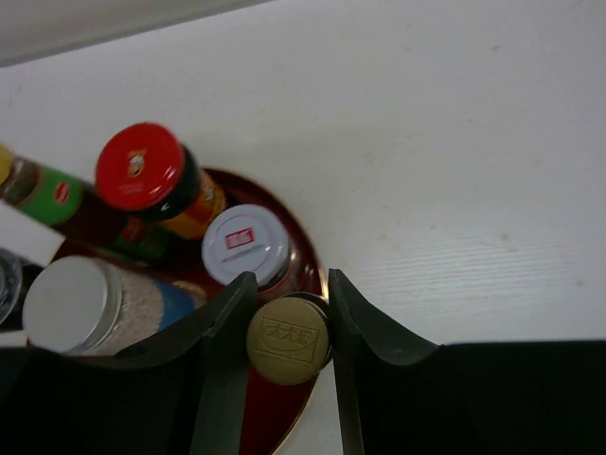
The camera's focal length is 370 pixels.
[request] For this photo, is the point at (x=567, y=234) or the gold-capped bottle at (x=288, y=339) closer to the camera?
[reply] the gold-capped bottle at (x=288, y=339)
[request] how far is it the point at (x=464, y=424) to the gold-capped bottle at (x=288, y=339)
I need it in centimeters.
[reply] 7.6 centimetres
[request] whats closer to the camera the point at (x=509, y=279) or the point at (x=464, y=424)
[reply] the point at (x=464, y=424)
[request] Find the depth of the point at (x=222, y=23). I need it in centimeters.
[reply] 47.4 centimetres
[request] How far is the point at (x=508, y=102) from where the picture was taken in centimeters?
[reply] 36.5 centimetres
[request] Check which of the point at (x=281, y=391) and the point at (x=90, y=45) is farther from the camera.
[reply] the point at (x=90, y=45)
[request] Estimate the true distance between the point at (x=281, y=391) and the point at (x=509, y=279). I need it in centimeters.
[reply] 21.8 centimetres
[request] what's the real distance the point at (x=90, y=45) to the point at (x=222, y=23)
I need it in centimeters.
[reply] 19.7 centimetres
